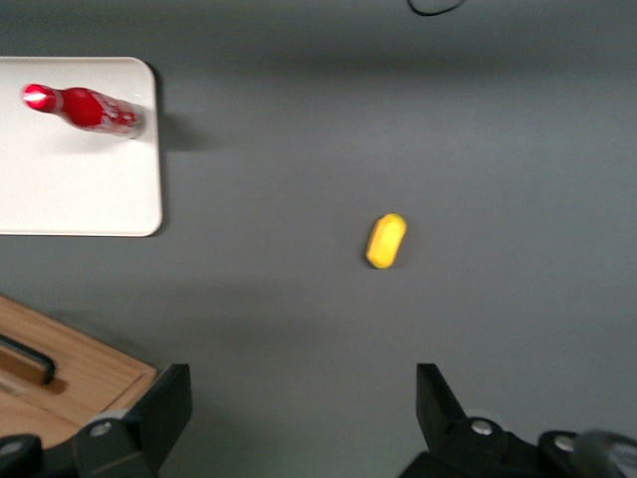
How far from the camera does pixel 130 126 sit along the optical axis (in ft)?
1.815

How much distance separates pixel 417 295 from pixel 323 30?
0.425m

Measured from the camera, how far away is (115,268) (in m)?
0.622

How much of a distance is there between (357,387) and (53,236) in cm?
55.8

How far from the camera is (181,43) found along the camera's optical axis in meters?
0.563

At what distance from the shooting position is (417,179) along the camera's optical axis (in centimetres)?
58.5

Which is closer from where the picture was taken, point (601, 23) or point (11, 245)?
point (601, 23)

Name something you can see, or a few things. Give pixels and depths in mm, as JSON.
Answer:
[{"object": "coke bottle", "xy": [91, 111], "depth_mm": 462}, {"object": "pale beige tray", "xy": [70, 190], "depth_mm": 603}]

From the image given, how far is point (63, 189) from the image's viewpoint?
603 millimetres

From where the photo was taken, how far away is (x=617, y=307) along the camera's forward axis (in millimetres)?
608

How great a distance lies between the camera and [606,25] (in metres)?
0.544

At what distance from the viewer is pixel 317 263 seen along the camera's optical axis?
2.001ft

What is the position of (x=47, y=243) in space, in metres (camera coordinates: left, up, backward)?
(0.450, -0.007, -0.619)

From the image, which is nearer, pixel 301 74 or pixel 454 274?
pixel 301 74

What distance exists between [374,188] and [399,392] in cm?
34.3

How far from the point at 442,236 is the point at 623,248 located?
0.931 ft

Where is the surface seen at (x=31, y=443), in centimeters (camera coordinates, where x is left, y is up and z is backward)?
(7.1, -4.9, -9.2)
